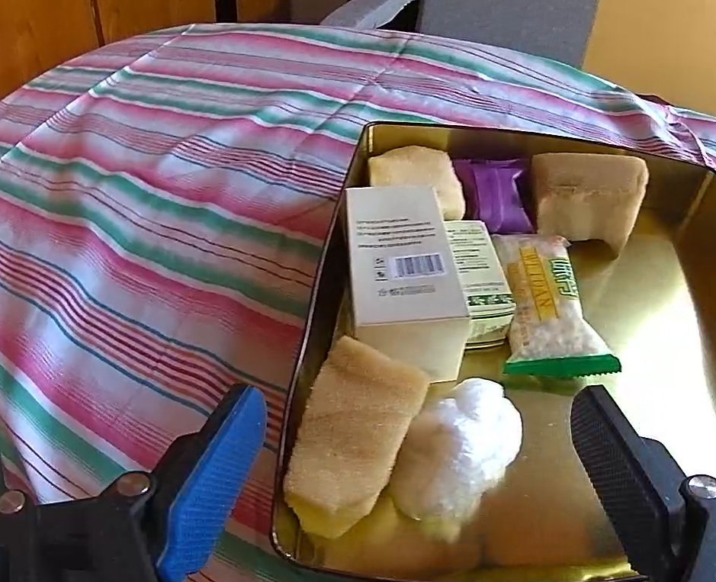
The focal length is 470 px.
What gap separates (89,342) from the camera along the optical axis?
24.6 centimetres

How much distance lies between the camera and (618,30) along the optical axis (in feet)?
2.445

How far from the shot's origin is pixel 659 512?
0.206ft

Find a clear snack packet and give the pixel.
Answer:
[547, 307]

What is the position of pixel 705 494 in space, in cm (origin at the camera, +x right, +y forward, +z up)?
(6.0, 6.1, -3.8)

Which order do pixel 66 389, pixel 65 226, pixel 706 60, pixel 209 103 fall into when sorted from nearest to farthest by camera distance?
pixel 66 389, pixel 65 226, pixel 209 103, pixel 706 60

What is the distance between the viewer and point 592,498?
18.7cm

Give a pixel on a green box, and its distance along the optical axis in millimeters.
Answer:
(482,284), 231 millimeters

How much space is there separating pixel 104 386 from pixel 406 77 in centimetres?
40.3

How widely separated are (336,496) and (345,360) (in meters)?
0.049

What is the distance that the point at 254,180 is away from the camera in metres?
0.343

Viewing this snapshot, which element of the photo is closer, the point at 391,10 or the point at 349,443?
the point at 349,443

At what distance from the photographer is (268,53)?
1.643 feet

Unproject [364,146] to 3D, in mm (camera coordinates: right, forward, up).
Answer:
(3, 298, 94)

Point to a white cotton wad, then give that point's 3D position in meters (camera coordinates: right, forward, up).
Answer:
(459, 444), at (0.037, 0.167, -0.058)

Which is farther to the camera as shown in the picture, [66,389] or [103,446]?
[66,389]

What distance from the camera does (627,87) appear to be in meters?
0.808

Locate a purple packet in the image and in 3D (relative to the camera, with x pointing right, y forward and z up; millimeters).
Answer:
(497, 196), at (87, 281, 59)

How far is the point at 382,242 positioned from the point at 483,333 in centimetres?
6.9

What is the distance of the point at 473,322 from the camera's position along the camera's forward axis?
0.734ft

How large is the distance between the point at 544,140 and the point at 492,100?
0.513 ft

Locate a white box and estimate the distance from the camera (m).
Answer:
(402, 261), 0.215 m
